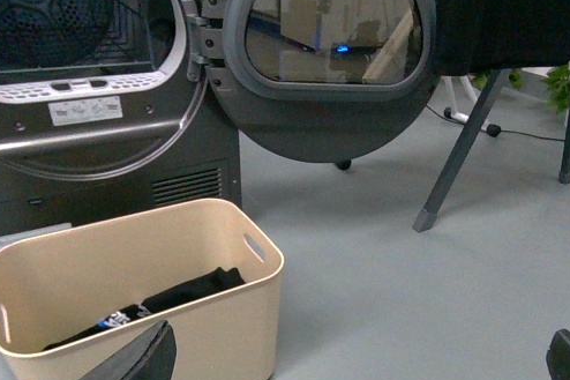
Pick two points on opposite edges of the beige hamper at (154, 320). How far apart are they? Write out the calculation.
Physical span ≈ 32.9 cm
Opposite edges: (2, 355), (279, 292)
Apparent span = sqrt((279 - 2)^2 + (355 - 292)^2) = 284 px
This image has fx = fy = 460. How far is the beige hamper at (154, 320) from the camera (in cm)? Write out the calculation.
Depth = focal length * physical span / apparent span = 460 * 32.9 / 284 = 53.3 cm
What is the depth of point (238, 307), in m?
0.62
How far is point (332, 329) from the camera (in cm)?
91.2
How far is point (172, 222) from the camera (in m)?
0.81
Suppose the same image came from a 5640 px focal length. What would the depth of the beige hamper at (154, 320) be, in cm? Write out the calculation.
Depth = focal length * physical span / apparent span = 5640 * 32.9 / 284 = 653.4 cm
